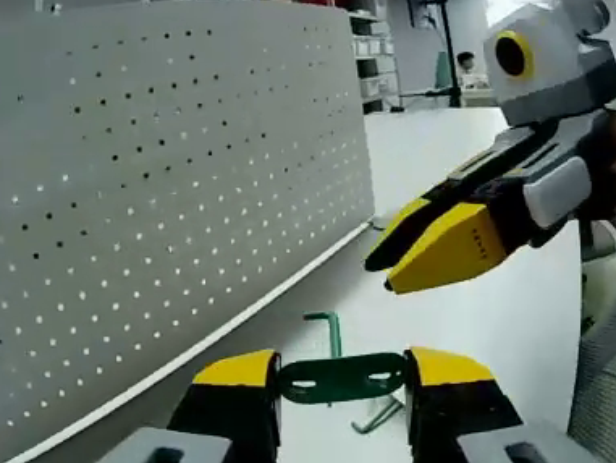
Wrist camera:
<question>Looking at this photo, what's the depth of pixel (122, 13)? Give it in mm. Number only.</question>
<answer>234</answer>
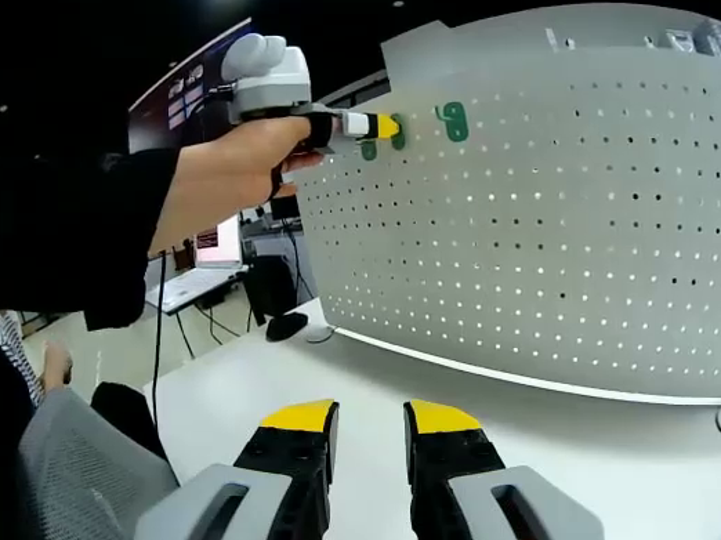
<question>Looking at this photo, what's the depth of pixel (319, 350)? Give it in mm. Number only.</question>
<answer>505</answer>
